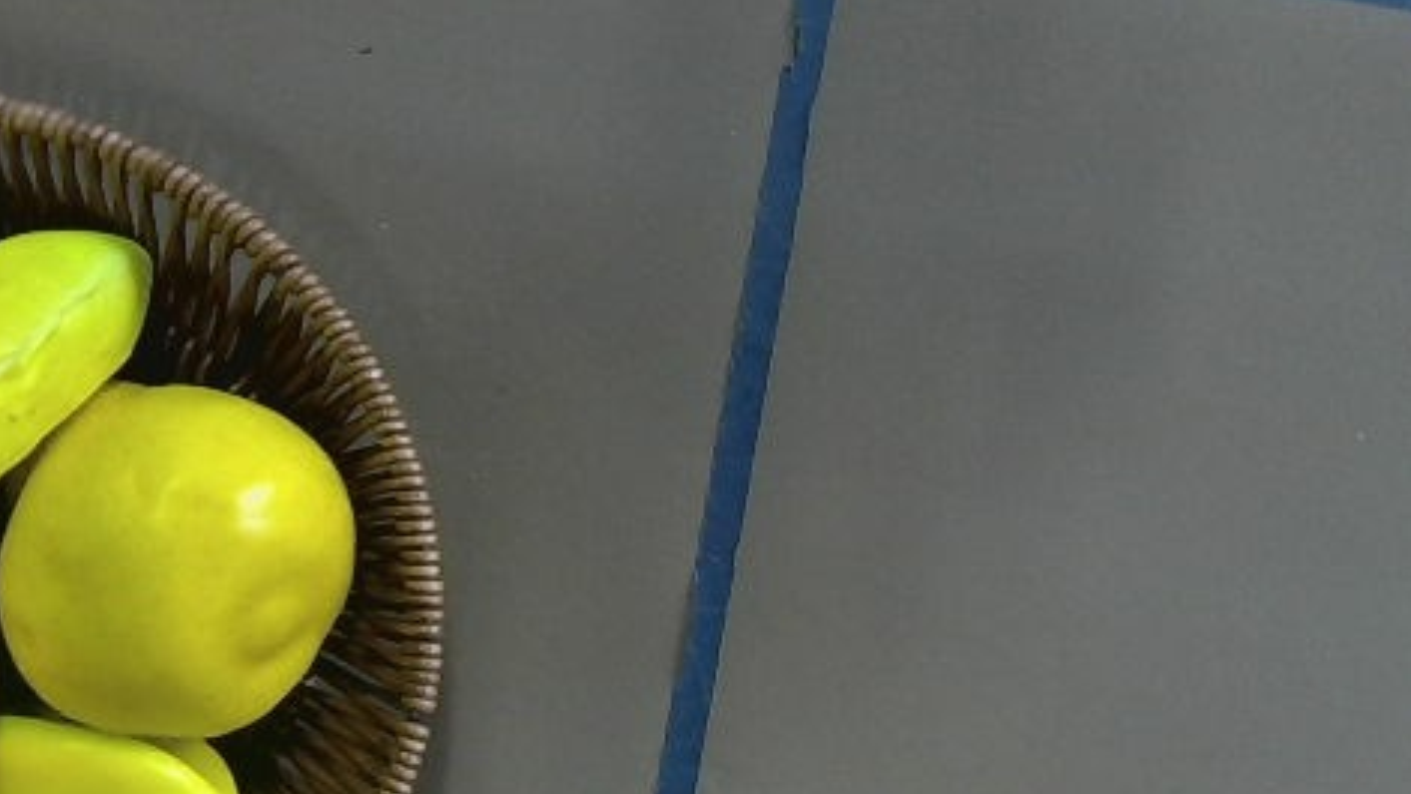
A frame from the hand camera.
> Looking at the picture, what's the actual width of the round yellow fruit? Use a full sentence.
Edge to edge, the round yellow fruit spans 6.9 cm.
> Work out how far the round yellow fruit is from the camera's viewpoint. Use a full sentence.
The round yellow fruit appears at a camera distance of 27.9 cm.
